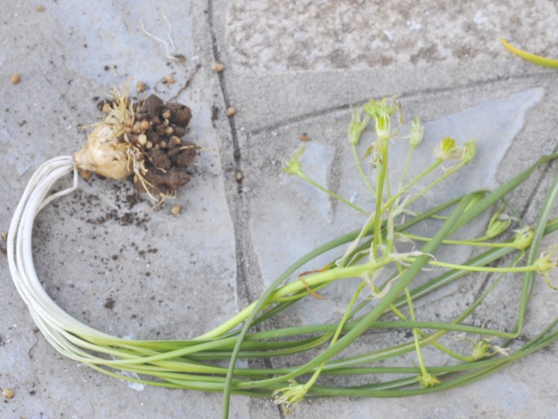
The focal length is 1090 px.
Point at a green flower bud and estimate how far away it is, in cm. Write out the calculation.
Position in the image: (547, 264)
Opposite edges: (547, 284), (549, 246)
Size in pixels = √((549 - 547)² + (284 - 246)²) = 38 px
Physical size ≈ 1.5 cm
Distance = focal length · physical size / size in pixels = 1090 · 1.5 / 38 = 43.0 cm
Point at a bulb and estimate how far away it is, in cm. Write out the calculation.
Position in the image: (105, 154)
Opposite edges: (86, 139), (130, 175)
Size in pixels = √((130 - 86)² + (175 - 139)²) = 57 px
Physical size ≈ 2.5 cm
Distance = focal length · physical size / size in pixels = 1090 · 2.5 / 57 = 47.8 cm
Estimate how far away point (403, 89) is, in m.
0.51
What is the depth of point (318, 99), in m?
0.51
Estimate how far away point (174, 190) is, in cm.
50.0
